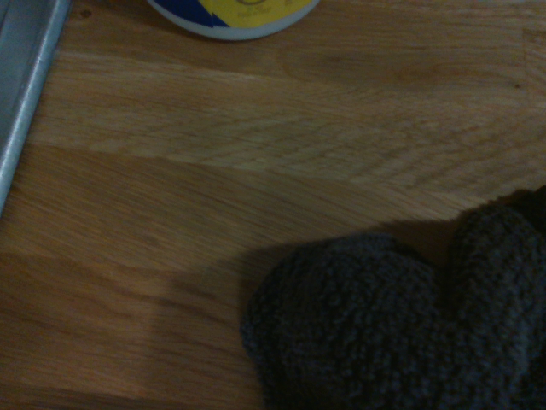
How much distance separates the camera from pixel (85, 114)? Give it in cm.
24.2 centimeters.

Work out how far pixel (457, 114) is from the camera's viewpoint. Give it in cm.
25.0 centimeters.

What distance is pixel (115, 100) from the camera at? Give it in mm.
246 millimeters.

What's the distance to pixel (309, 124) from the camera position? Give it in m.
0.245 meters.

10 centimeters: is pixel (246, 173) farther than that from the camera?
Yes.

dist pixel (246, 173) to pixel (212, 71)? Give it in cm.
5.7 centimeters.

